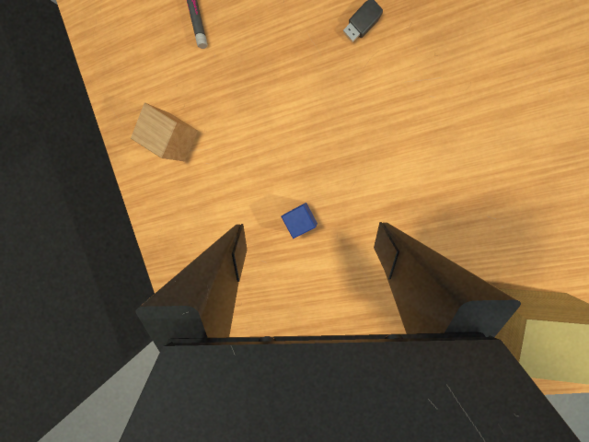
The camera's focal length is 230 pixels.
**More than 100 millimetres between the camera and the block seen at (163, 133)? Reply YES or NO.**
YES

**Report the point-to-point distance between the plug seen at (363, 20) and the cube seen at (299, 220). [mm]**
199

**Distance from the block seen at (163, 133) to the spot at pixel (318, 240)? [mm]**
200

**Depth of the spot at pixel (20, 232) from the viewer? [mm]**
416

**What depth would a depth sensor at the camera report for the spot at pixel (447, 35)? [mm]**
218

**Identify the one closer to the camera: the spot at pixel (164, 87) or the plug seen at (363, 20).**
plug seen at (363, 20)

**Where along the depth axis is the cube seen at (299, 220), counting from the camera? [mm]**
243

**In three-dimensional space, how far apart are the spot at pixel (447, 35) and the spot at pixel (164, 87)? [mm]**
301

